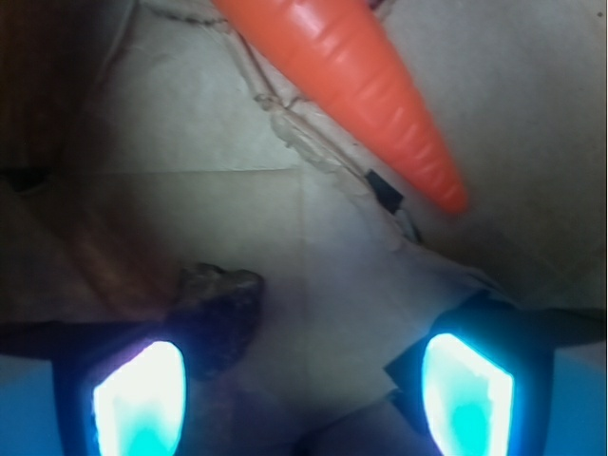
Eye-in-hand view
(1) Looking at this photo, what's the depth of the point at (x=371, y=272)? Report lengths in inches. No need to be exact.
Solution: 4
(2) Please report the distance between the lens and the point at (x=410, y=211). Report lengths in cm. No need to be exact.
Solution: 10
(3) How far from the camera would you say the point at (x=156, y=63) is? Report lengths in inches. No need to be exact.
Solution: 4
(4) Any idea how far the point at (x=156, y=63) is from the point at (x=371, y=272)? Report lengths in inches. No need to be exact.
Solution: 4
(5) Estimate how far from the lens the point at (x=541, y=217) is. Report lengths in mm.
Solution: 89
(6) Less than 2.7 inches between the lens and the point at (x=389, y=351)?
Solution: No
